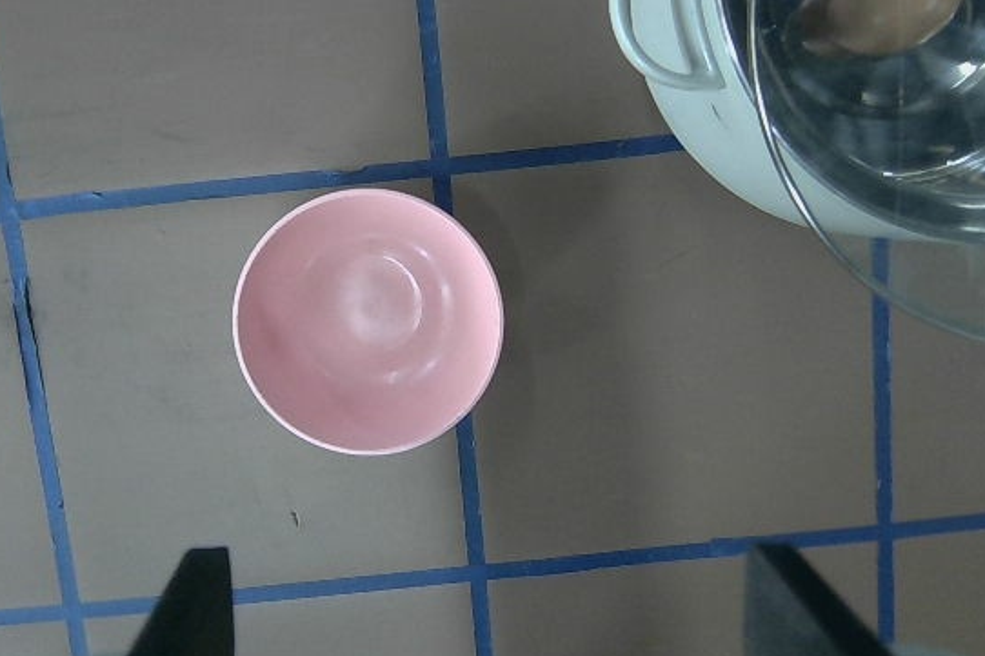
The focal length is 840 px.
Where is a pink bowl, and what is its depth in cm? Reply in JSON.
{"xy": [366, 297], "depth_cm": 45.9}
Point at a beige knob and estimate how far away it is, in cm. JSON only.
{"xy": [898, 0], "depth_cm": 37.7}
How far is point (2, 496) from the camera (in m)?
0.484
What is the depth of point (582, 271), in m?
0.467
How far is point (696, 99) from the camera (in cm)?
36.6
